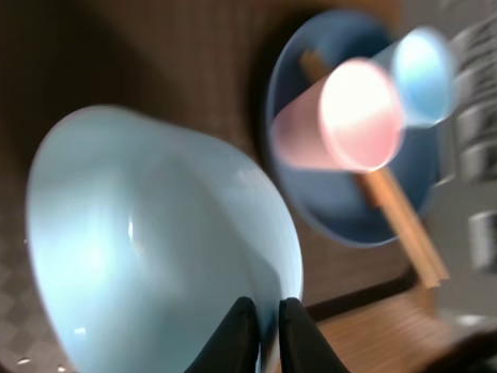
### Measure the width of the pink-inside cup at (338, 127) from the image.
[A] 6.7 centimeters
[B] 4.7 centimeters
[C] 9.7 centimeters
[C]

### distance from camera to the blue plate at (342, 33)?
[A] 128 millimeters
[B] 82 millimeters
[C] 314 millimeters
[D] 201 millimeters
[C]

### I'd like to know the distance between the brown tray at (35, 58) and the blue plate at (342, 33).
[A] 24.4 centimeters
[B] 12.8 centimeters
[A]

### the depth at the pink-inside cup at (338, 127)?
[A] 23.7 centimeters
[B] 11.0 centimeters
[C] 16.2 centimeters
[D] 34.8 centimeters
[A]

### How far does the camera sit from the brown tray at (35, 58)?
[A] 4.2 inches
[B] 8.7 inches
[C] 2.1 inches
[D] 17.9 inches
[B]

